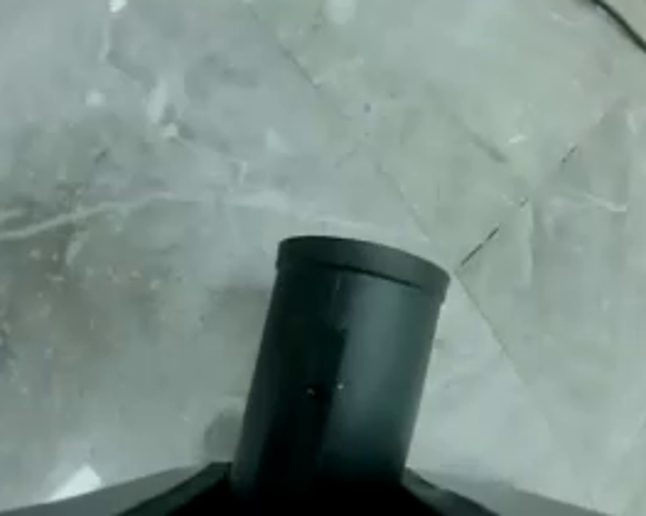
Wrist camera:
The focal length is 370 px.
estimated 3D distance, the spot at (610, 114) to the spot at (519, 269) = 15.9cm
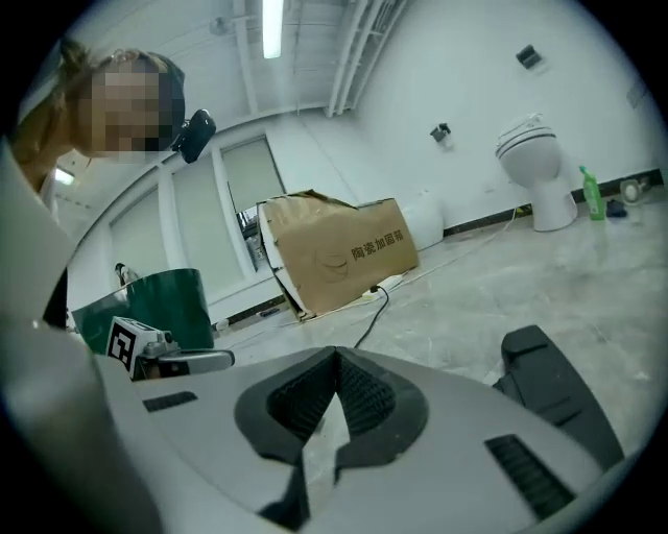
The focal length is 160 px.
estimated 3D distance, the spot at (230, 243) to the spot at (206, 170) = 132.0cm
